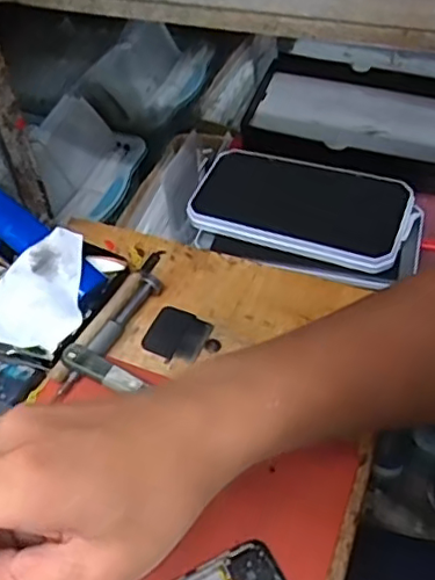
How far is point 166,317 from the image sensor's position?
46.9 centimetres

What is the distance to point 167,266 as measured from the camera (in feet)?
1.654

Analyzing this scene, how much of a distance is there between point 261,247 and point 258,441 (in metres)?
0.273

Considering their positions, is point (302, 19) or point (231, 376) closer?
point (231, 376)

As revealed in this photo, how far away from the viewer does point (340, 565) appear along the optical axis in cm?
36.3

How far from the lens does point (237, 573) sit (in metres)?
0.351

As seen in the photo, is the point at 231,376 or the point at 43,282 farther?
the point at 43,282

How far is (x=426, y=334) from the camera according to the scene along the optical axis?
0.312m

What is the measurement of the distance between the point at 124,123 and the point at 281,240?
13.14 inches

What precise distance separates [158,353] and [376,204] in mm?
227

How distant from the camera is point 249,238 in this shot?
21.16 inches

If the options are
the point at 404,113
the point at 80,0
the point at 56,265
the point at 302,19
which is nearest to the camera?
the point at 302,19

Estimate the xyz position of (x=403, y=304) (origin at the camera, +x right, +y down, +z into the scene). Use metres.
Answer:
(0.090, 0.007, 0.327)

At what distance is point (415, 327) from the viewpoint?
1.026ft

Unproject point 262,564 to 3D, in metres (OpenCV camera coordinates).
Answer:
(0.023, 0.141, 0.355)

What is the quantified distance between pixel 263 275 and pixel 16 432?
0.872 ft

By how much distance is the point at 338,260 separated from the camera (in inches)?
20.18

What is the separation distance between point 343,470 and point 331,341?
11.6 centimetres

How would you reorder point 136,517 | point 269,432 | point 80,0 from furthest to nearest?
point 80,0
point 269,432
point 136,517

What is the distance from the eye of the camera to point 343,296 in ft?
1.539

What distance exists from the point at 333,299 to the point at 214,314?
8.5 cm

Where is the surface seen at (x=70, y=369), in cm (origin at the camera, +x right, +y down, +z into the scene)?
(-9.8, 5.2, 43.2)

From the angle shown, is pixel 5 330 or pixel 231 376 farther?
pixel 5 330
